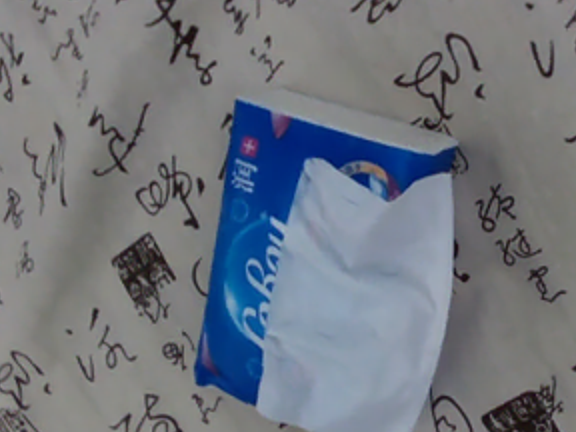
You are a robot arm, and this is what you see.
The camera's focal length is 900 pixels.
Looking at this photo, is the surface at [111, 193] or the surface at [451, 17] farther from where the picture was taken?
surface at [111, 193]
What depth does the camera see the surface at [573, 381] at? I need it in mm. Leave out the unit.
390
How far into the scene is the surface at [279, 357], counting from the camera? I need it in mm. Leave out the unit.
401
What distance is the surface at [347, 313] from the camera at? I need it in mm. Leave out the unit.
382
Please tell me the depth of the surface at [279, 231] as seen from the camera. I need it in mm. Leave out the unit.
391
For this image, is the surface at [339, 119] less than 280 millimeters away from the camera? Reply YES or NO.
NO
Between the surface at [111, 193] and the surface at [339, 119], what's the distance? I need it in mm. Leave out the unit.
150
